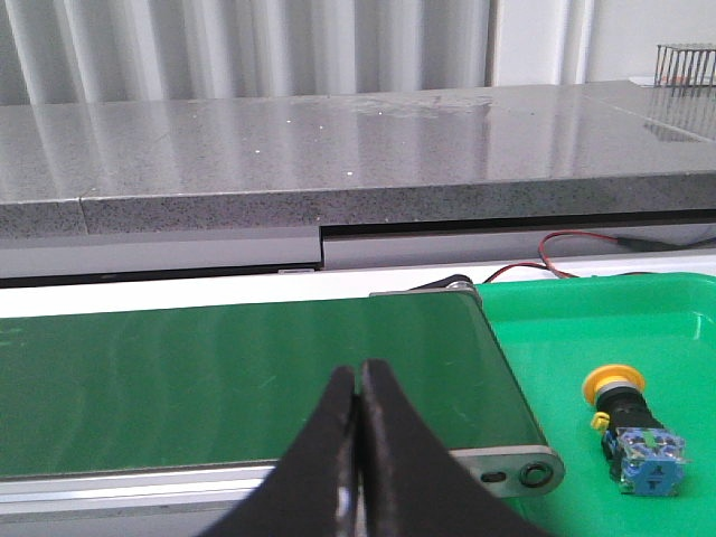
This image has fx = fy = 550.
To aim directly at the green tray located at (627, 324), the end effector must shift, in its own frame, down.
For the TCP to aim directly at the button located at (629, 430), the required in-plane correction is 15.0 cm to the right and 13.1 cm down.
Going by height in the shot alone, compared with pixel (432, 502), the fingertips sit higher.
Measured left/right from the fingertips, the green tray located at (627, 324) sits 22.3 cm to the right.
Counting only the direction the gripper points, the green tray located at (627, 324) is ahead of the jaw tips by 31.9 cm.
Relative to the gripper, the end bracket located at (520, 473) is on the right.
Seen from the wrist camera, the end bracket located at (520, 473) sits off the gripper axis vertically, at 11.3 cm down.
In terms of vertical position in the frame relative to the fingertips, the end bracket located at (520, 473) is further down.
